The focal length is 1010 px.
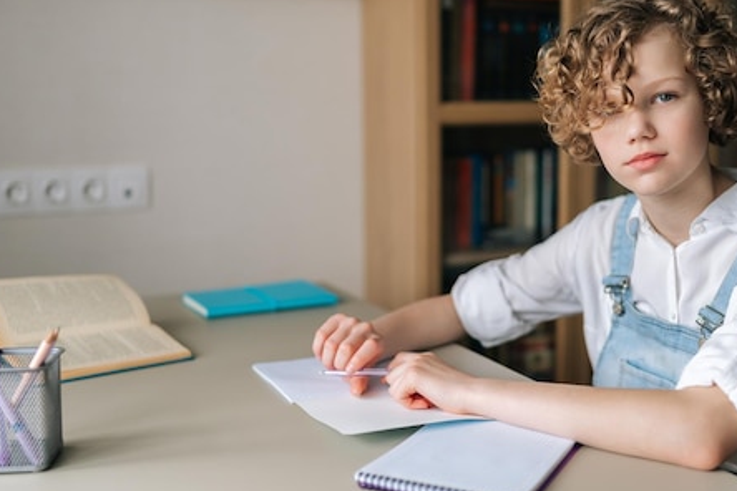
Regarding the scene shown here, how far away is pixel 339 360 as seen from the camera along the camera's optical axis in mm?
1293

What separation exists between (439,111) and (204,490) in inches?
54.2

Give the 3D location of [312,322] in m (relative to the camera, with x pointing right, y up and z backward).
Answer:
(-0.09, -0.13, -1.65)

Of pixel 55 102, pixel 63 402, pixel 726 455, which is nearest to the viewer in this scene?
pixel 726 455

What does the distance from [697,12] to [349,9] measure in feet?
3.97

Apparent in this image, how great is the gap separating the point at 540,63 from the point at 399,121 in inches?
33.3

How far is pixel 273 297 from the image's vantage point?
5.79ft

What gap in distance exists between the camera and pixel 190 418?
116 cm

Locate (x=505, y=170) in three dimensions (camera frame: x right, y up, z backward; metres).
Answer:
(0.32, 0.18, -2.35)

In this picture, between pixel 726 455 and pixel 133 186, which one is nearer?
pixel 726 455

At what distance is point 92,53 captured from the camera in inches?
83.6

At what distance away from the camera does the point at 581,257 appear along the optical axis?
147 centimetres

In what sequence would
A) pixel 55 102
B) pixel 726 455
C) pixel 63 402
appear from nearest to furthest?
1. pixel 726 455
2. pixel 63 402
3. pixel 55 102

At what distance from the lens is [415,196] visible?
2200 millimetres

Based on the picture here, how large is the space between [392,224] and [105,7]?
2.53ft

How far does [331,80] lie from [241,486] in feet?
4.99

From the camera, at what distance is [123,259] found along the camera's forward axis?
2.21 metres

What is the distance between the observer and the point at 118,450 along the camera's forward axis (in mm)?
1064

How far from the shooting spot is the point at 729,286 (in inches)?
47.1

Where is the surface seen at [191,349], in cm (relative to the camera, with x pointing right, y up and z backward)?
(-26, -15, -149)

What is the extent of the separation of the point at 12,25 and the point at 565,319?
1352 mm

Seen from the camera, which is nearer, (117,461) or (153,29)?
(117,461)

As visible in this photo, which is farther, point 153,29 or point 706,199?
point 153,29
